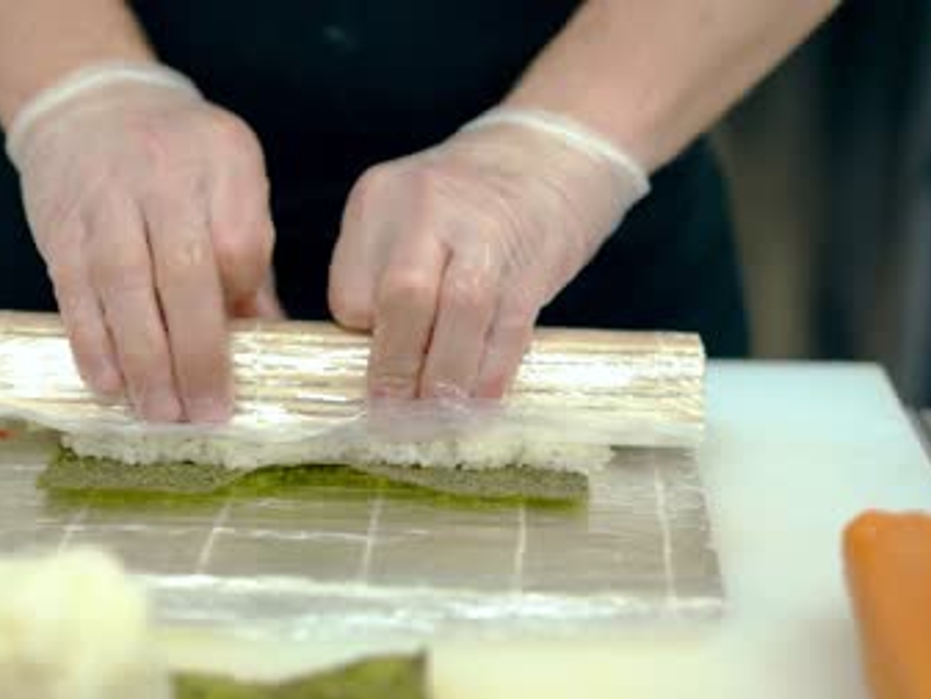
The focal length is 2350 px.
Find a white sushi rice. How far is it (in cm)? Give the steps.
Position in the image: (346, 454)
Opposite edges: (64, 443), (611, 454)
Apparent span = sqrt((611 - 64)**2 + (454 - 443)**2) = 547 px
Real span ~ 19.3 cm
Distance = focal length * real span / apparent span = 2350 * 19.3 / 547 = 82.9 cm
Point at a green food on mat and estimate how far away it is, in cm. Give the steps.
Position in the image: (305, 476)
Opposite edges: (45, 476), (587, 482)
Apparent span = sqrt((587 - 45)**2 + (482 - 476)**2) = 542 px
Real span ~ 19.0 cm
Distance = focal length * real span / apparent span = 2350 * 19.0 / 542 = 82.4 cm
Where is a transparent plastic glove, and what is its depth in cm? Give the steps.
Position in the image: (147, 230)
Opposite edges: (106, 64), (194, 418)
Apparent span = sqrt((194 - 106)**2 + (418 - 64)**2) = 365 px
Real span ~ 13.2 cm
Distance = focal length * real span / apparent span = 2350 * 13.2 / 365 = 85.0 cm
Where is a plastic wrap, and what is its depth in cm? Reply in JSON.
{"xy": [332, 548], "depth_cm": 79.0}
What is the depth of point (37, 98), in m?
0.915
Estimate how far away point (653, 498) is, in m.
0.829
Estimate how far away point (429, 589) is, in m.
0.767
